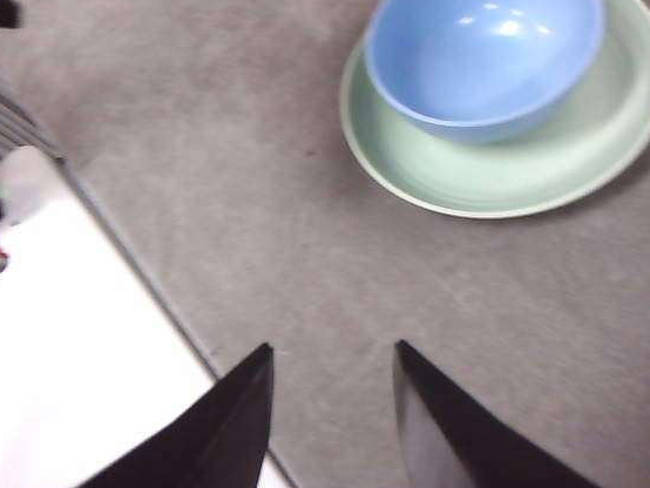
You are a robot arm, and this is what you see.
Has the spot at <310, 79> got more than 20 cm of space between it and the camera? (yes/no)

yes

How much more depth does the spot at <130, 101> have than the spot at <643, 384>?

Roughly 21.2 cm farther from the camera.

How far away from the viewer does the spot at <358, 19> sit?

About 43.1 cm.

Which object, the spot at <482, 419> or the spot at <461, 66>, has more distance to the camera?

The spot at <461, 66> lies farther out.

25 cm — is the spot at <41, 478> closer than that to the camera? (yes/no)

no

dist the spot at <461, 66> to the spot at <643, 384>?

Close to 22.7 cm.

